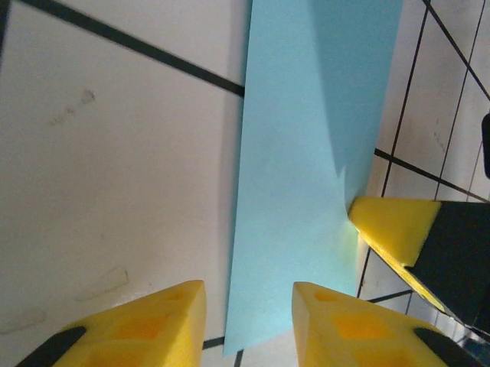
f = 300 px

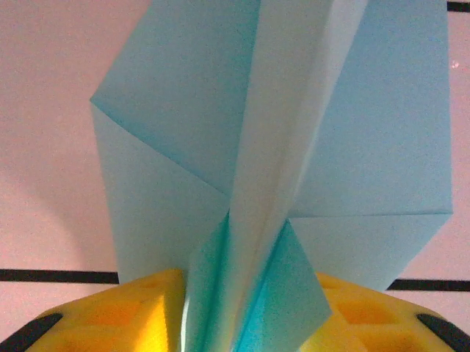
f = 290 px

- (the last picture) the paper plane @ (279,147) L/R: Right.
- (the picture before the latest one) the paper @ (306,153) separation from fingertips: 72 mm.
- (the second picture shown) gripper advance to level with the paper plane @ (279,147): 23 mm.
